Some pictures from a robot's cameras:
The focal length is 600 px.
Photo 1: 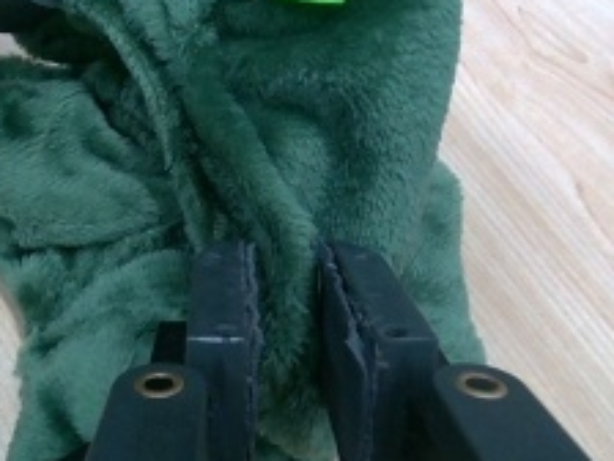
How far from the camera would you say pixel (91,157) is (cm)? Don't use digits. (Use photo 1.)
Sixteen centimetres.
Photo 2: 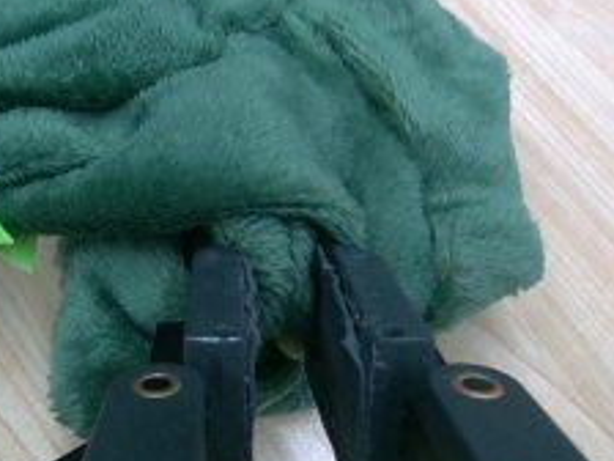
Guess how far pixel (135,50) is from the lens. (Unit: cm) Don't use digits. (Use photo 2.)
Nine centimetres.
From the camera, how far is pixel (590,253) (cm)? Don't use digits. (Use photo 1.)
Twenty-one centimetres.
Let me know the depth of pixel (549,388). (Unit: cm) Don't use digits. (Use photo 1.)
Eighteen centimetres.
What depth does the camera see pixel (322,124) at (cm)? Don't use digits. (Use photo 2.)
Ten centimetres.
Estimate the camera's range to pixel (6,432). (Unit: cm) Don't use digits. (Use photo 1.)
Fourteen centimetres.
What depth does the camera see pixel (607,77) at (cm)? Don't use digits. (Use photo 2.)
Twenty-two centimetres.
